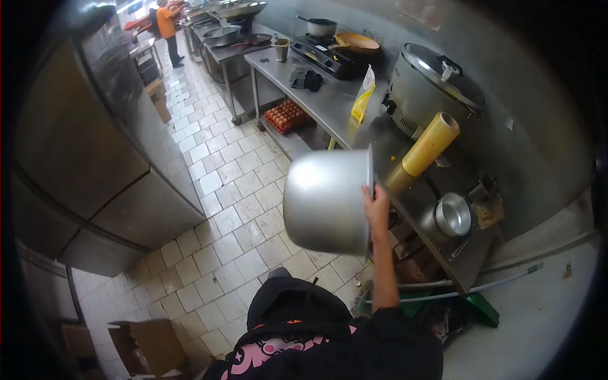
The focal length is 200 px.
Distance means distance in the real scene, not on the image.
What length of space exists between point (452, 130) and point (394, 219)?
70.6 cm

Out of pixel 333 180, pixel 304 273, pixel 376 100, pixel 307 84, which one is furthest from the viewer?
pixel 304 273

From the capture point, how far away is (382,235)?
0.367 meters

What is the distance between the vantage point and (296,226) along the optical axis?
49.8cm

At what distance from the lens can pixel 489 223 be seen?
0.663 metres

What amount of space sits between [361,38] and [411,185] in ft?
3.594

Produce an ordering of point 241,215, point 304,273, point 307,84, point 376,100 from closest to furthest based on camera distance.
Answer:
point 307,84 → point 376,100 → point 304,273 → point 241,215

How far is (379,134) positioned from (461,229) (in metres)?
0.642

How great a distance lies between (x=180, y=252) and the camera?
129.9cm

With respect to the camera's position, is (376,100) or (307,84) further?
(376,100)

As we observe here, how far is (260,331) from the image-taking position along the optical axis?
0.225 metres

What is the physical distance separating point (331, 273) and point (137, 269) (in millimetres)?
1794

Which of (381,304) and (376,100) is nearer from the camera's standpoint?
(381,304)

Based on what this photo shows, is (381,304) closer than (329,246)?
Yes

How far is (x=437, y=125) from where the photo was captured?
21.69 inches

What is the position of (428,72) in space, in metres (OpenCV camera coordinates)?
(0.460, -0.439, 0.554)

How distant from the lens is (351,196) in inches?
17.56

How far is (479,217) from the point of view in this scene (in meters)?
0.690

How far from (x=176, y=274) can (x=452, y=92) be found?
2.085 meters

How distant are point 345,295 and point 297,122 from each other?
1480mm

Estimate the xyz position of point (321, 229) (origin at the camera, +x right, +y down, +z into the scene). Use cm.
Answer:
(3.1, 10.9, 47.6)

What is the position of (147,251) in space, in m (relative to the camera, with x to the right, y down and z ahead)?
(-1.437, 0.581, 1.220)

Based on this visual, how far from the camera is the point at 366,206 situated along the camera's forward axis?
401mm
